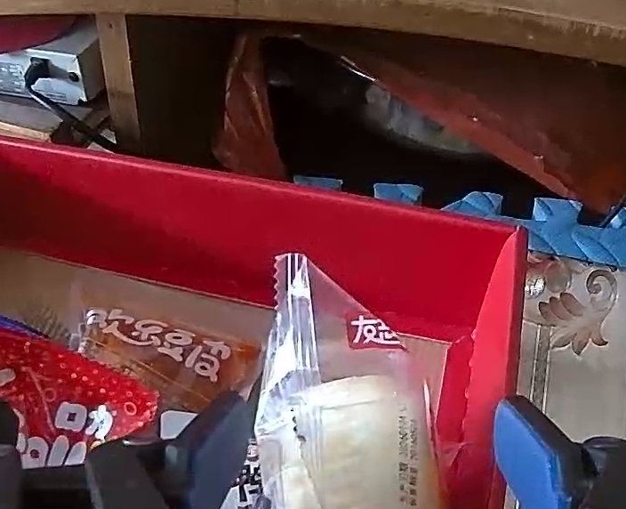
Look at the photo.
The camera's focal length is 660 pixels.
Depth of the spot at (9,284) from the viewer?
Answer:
Estimated at 31.6 cm.
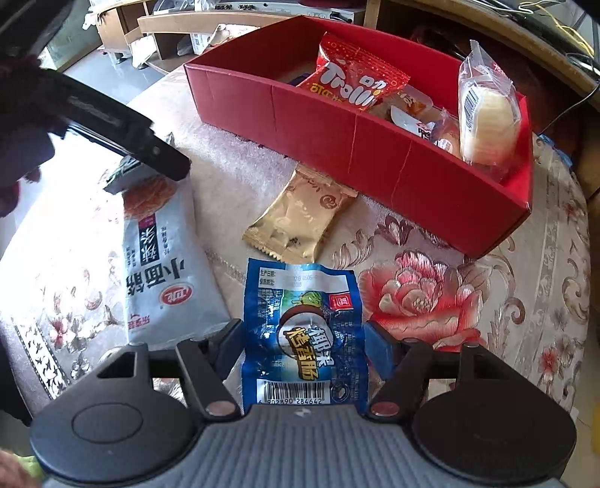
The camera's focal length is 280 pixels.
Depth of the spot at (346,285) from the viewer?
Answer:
Estimated at 15.8 cm.
